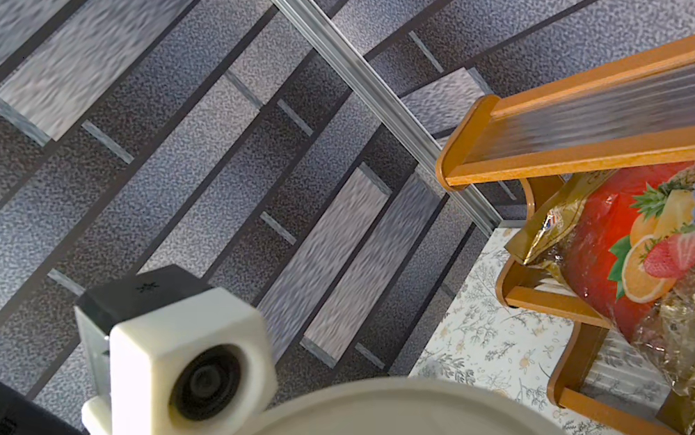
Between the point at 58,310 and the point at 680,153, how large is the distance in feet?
2.313

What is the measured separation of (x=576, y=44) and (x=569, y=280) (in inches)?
10.36

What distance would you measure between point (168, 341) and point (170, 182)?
2.060ft

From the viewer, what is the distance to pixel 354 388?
9.8 centimetres

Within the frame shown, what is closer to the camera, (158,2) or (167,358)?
(167,358)

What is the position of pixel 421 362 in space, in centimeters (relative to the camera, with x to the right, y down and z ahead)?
(13.0, 23.3, 78.3)

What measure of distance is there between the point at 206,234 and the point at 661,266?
0.589 metres

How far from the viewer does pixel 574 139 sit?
339 millimetres

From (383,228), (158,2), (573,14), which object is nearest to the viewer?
(573,14)

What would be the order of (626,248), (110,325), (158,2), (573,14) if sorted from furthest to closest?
(158,2) → (573,14) → (626,248) → (110,325)

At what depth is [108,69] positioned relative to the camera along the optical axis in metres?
0.664

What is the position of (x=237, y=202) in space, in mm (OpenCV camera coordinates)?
(-165, -19, 735)

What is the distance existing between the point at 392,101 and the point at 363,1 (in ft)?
0.578

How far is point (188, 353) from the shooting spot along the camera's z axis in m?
0.110

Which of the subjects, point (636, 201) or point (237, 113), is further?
point (237, 113)

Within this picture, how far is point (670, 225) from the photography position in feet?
1.048

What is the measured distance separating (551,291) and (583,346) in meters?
0.122

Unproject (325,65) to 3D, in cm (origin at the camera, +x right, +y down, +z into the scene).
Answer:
(-3.2, -23.4, 79.5)

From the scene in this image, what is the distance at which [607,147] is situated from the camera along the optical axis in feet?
0.982

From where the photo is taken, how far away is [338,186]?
806mm

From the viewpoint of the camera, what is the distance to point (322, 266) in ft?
2.604

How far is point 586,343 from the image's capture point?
0.533 m

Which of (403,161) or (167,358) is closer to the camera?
(167,358)
